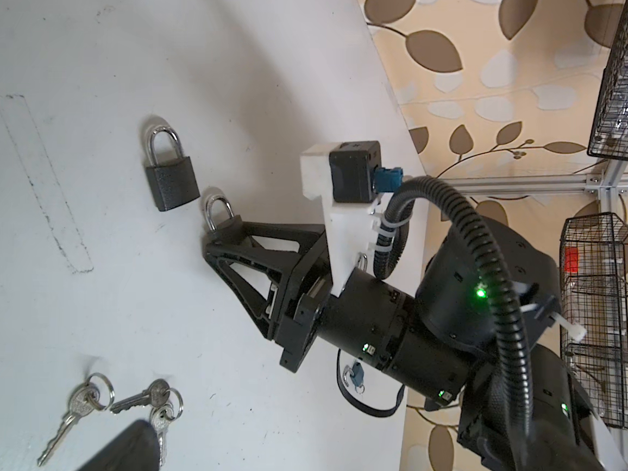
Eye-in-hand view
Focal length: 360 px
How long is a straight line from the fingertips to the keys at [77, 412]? 0.189 metres
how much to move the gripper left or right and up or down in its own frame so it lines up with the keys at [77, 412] left: 0.148 metres; down: 0.087 metres
